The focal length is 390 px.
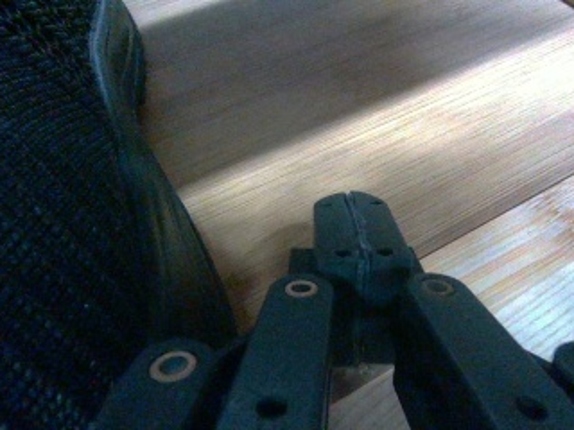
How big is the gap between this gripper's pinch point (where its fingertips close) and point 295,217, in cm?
1.8

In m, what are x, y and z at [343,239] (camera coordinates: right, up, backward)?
(0.012, -0.005, -0.082)

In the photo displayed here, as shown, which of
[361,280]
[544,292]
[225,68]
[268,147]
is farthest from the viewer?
[225,68]

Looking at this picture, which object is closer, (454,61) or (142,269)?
(142,269)

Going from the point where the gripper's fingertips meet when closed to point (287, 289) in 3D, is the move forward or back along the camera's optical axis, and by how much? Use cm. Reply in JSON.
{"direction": "back", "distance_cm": 4.1}

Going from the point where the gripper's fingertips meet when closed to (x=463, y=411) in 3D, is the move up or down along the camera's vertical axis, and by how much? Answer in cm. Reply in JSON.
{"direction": "down", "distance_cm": 1.9}

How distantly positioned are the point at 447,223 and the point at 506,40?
0.095 m

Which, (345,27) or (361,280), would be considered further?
(345,27)

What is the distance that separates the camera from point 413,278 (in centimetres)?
7.3

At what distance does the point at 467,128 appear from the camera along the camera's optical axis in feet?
0.440

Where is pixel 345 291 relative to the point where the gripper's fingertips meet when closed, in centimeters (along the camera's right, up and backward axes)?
(-0.5, -0.8, 3.5)

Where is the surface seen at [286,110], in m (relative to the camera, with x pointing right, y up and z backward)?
(0.000, 0.039, -0.146)

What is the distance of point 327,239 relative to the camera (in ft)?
0.271

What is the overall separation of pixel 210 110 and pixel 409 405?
120 mm

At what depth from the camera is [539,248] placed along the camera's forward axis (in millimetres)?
106

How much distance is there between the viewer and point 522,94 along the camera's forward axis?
140 millimetres

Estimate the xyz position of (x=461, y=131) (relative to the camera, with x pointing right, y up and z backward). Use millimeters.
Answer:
(62, 29, -133)

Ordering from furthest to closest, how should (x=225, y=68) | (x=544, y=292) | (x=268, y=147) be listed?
1. (x=225, y=68)
2. (x=268, y=147)
3. (x=544, y=292)

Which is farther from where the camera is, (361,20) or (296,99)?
(361,20)

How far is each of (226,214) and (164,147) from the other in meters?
0.038

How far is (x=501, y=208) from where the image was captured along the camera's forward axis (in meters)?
0.117

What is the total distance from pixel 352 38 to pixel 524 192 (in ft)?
0.309

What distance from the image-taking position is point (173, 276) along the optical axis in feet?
0.274

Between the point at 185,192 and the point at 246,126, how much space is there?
3.4 cm

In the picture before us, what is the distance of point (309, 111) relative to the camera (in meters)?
0.144

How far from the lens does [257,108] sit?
14.7 centimetres

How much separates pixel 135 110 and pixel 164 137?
1.4 cm
